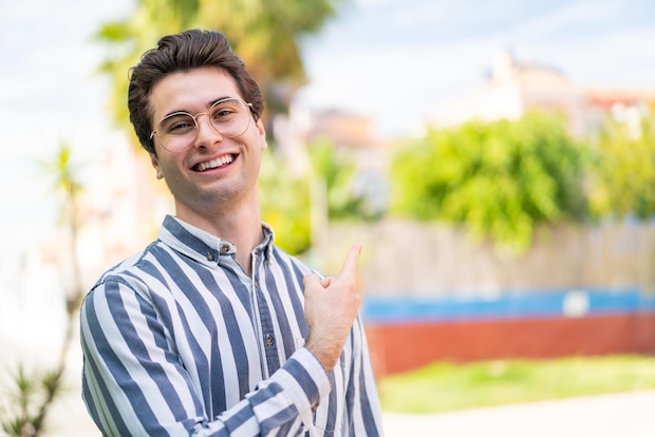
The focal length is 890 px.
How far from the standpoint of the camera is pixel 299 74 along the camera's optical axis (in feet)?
49.4

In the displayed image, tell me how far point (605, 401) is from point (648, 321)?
5992 millimetres

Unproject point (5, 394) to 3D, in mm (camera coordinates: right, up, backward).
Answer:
(-1453, -795, -4041)

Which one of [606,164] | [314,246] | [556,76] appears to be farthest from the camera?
[556,76]

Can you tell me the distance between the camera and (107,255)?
36.0 meters

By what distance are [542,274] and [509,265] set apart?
0.60 m

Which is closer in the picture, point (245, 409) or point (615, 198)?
point (245, 409)

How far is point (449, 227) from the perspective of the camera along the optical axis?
44.3 feet

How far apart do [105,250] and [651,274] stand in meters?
26.8

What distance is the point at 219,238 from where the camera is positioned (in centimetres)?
157

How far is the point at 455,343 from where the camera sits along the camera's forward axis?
1320cm

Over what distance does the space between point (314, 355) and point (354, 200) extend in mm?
16479

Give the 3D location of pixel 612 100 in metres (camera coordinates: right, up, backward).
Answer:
(8.32, 3.44, -26.15)

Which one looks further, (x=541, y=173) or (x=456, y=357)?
(x=541, y=173)

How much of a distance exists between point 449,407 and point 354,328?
8.33m

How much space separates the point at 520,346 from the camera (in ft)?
44.7

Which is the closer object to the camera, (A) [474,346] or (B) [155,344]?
(B) [155,344]

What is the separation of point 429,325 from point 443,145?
529 centimetres

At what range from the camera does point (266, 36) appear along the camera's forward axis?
571 inches

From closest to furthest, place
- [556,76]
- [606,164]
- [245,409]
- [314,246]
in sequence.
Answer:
[245,409], [314,246], [606,164], [556,76]

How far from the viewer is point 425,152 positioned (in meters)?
18.2

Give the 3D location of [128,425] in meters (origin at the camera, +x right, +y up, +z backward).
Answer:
(-0.29, -0.31, -1.32)

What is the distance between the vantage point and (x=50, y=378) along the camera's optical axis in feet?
13.4
